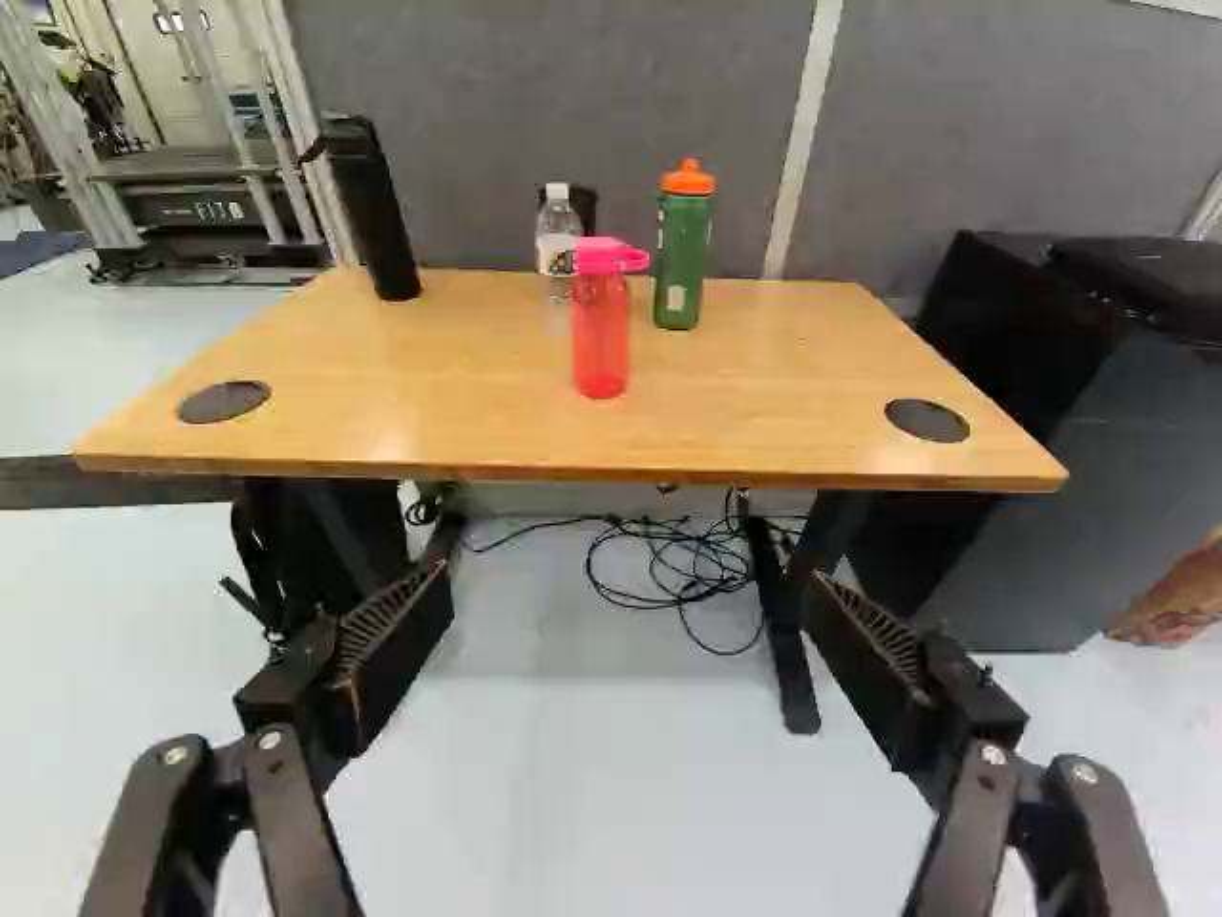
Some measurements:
estimated width of the green bottle:
3 inches
real distance the green bottle to the orange cap:
4 inches
the desk distance from viewpoint:
21 inches
depth reading for the orange cap:
23 inches
